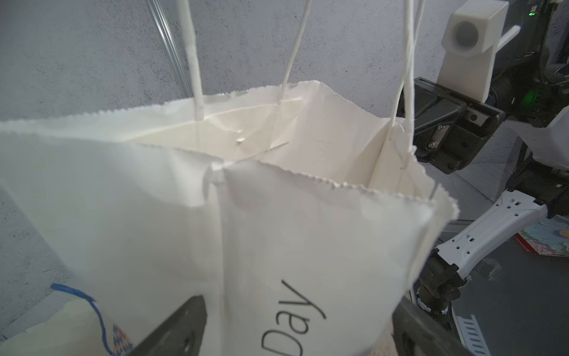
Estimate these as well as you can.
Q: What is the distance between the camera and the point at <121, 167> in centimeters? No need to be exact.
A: around 7 centimeters
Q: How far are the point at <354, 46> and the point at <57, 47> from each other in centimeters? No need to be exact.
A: around 67 centimeters
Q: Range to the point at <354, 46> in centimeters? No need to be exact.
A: around 53 centimeters
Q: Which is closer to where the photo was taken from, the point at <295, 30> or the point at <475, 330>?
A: the point at <475, 330>
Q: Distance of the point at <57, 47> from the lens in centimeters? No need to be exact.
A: around 41 centimeters
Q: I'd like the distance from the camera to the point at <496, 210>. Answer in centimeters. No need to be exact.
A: around 40 centimeters
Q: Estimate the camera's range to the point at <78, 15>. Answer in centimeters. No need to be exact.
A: around 44 centimeters
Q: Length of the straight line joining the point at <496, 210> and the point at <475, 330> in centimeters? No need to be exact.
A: around 26 centimeters
